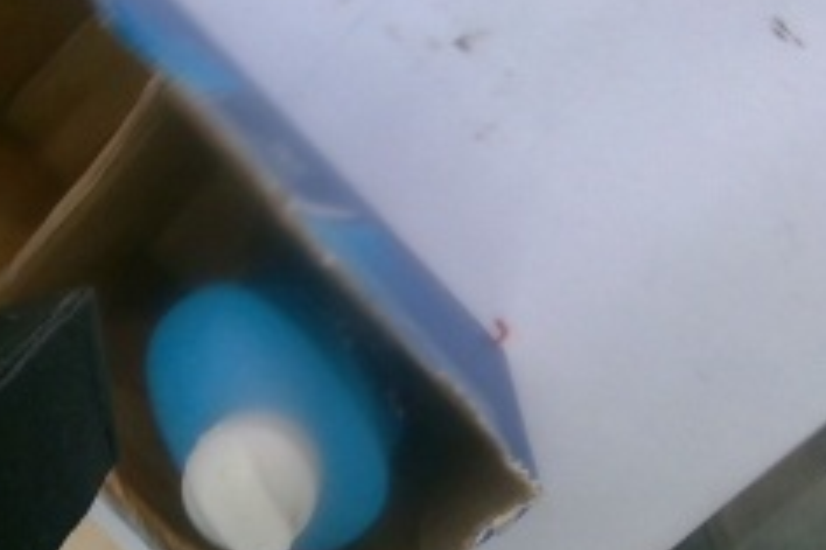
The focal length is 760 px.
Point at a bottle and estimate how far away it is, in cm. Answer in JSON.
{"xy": [267, 422], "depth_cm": 18.6}
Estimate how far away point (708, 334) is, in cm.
36.7
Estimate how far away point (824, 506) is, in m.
0.495
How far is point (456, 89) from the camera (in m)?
0.351
